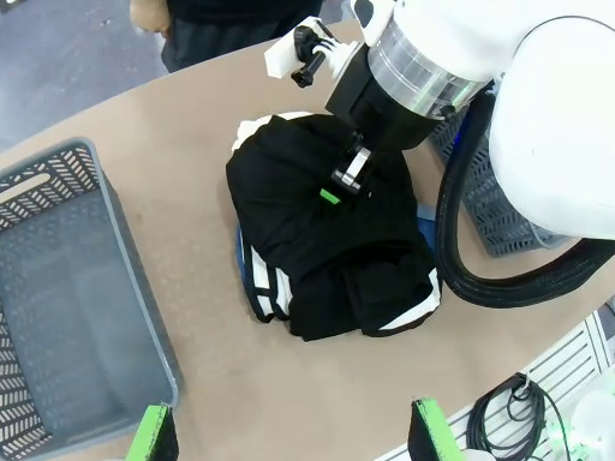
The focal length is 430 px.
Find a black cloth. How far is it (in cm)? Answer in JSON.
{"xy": [353, 256], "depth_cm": 46.8}
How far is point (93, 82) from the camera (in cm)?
148.2
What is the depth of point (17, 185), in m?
0.471
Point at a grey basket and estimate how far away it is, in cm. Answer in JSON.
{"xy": [65, 348], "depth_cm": 49.6}
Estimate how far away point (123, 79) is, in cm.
149.6
